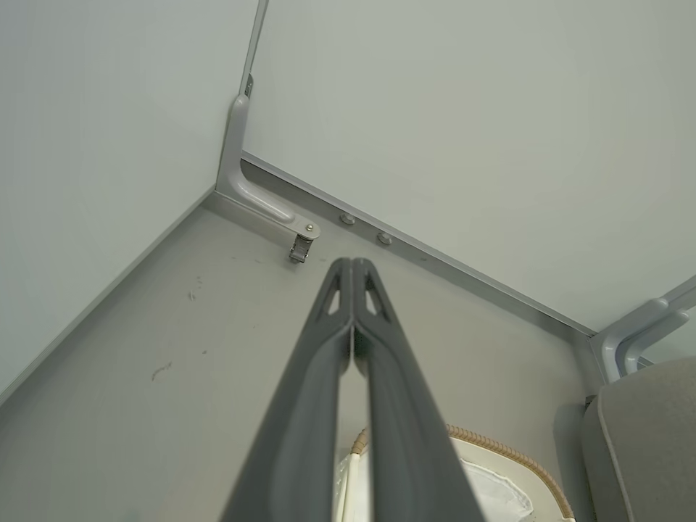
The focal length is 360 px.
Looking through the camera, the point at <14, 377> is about 0.321 m away.
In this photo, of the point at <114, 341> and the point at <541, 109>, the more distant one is the point at <541, 109>.
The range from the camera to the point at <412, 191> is 0.671 m.
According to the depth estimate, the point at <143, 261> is 0.536 m from the camera.
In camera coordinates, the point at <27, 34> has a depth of 0.181 m.
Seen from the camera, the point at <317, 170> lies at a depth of 0.680 m.
